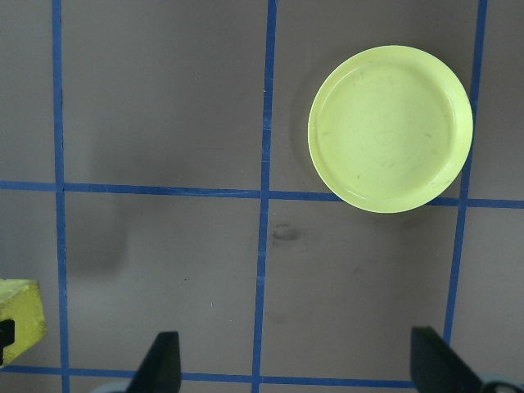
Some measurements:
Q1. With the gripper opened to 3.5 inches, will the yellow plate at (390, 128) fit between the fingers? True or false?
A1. false

